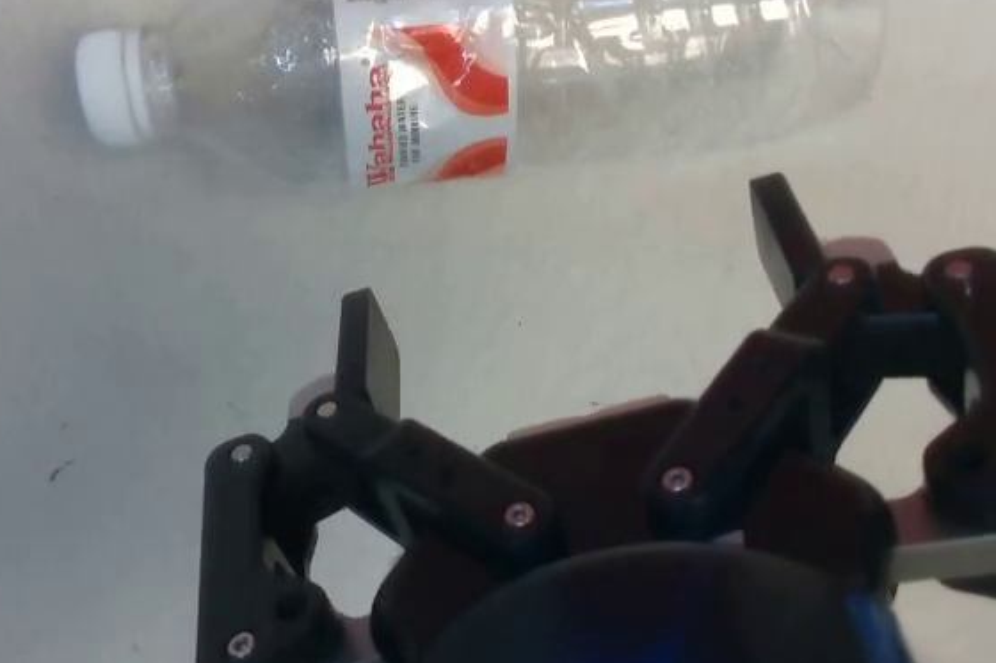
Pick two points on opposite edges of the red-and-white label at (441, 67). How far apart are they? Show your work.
Real span ≈ 4.7 cm
Edge pixels: (343, 75), (516, 61)
Span in the image = √((516 − 343)² + (75 − 61)²) = 174 px
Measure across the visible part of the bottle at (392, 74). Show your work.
Real span ≈ 22.2 cm
Edge pixels: (77, 74), (874, 74)
Span in the image = 874 − 77 = 797 px
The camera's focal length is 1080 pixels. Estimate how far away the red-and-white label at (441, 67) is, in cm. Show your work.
Depth = focal length × real span / span in the image = 1080 × 4.7 / 174 = 29.2 cm
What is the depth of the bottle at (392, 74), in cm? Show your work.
Depth = focal length × real span / span in the image = 1080 × 22.2 / 797 = 30.1 cm
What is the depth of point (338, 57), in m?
0.287
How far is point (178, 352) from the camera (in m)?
0.417
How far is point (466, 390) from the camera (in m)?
0.449
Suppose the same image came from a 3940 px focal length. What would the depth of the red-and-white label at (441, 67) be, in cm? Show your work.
Depth = focal length × real span / span in the image = 3940 × 4.7 / 174 = 106.4 cm
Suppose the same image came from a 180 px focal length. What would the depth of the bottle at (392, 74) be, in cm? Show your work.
Depth = focal length × real span / span in the image = 180 × 22.2 / 797 = 5.0 cm
